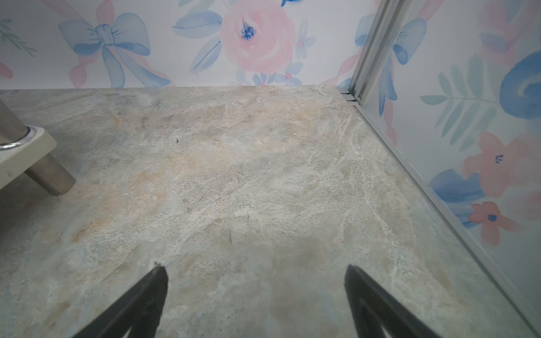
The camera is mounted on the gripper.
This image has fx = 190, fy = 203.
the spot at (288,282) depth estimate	6.6 inches
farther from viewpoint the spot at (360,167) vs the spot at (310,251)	The spot at (360,167)
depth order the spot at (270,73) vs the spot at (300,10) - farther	The spot at (270,73)
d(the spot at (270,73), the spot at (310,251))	14.0 inches
